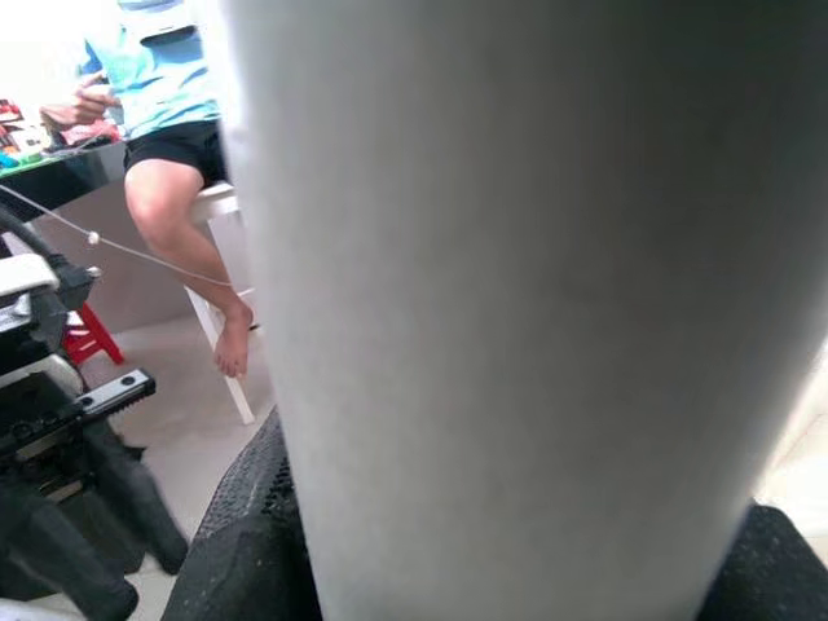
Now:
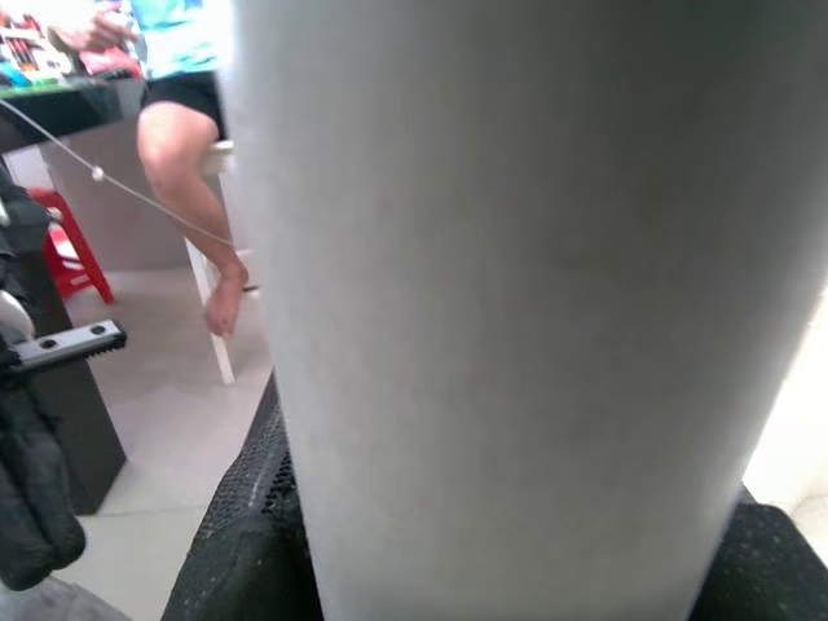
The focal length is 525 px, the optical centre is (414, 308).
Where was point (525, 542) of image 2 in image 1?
out of view
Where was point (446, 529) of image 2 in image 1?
out of view
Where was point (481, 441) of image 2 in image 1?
out of view
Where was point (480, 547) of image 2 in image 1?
out of view
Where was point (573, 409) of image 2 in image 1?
out of view
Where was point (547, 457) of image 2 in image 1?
out of view
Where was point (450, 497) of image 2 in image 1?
out of view
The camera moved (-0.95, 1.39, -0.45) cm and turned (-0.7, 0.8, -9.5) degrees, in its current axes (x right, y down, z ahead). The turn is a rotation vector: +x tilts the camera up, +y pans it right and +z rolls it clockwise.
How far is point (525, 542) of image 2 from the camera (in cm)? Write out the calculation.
In image 1: out of view, so can't triangulate
Estimated depth ≈ 5.6 cm
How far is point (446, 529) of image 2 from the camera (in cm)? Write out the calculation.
In image 1: out of view, so can't triangulate
Estimated depth ≈ 5.7 cm
